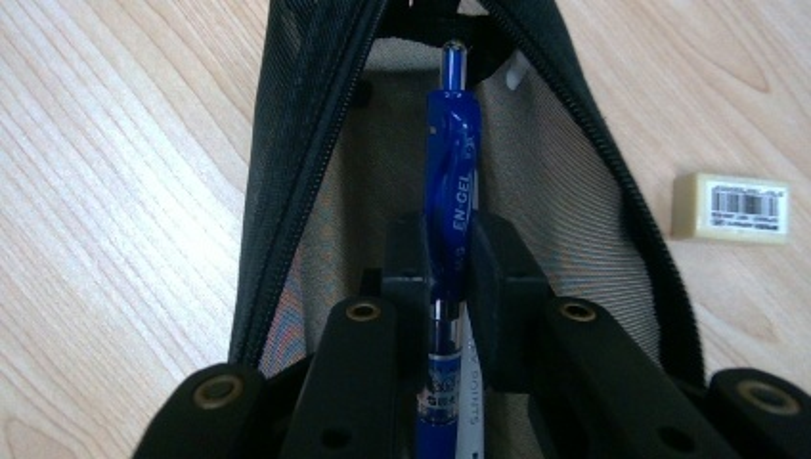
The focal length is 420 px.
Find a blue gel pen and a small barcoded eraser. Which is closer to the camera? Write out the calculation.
Blue gel pen: at (454, 113), depth ≈ 9.5 cm
Small barcoded eraser: at (731, 209), depth ≈ 13.9 cm
Comparison: 9.5 < 13.9
Closer: blue gel pen
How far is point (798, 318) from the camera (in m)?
0.15
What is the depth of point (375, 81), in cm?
15.2
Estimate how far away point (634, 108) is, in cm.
15.4
